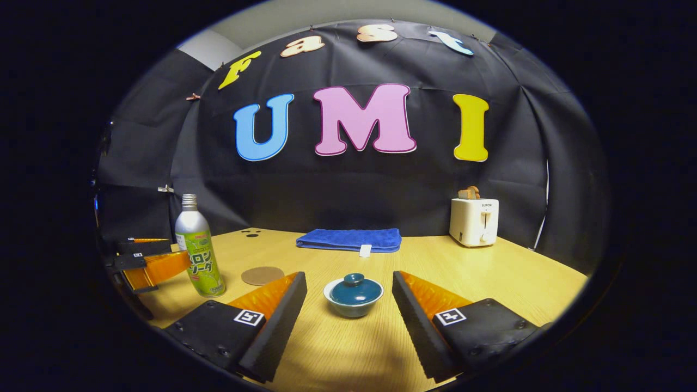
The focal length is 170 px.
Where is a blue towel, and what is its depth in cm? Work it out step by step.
Location: (344, 240)
Opposite edges: (296, 241), (401, 240)
Apparent size = √((401 - 296)² + (241 - 240)²) = 105 px
True size ≈ 37.1 cm
Distance from the camera = focal length · true size / apparent size = 170 · 37.1 / 105 = 60.1 cm
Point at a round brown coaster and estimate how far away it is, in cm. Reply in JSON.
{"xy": [260, 275], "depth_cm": 32.4}
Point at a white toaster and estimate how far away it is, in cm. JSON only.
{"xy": [472, 213], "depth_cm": 44.6}
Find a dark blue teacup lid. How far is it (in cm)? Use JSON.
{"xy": [356, 290], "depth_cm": 20.5}
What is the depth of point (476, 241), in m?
0.435
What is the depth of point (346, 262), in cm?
45.3
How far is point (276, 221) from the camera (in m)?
0.796
